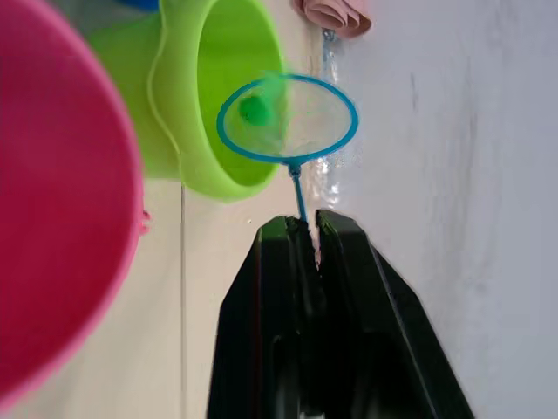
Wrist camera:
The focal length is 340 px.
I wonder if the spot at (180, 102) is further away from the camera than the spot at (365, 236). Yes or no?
yes
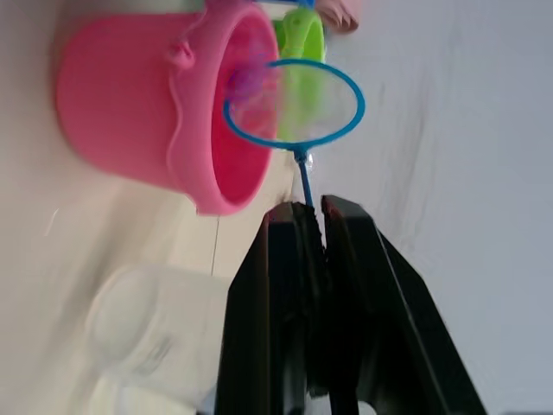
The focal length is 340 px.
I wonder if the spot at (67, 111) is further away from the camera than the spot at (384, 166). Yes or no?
no
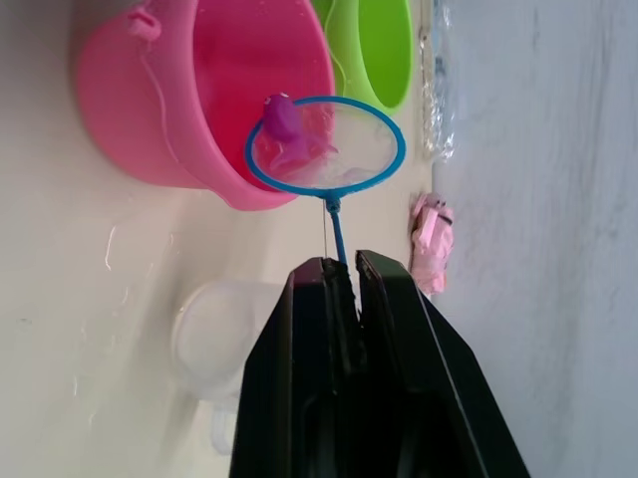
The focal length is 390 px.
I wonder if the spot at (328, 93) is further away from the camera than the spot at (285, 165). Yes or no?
yes
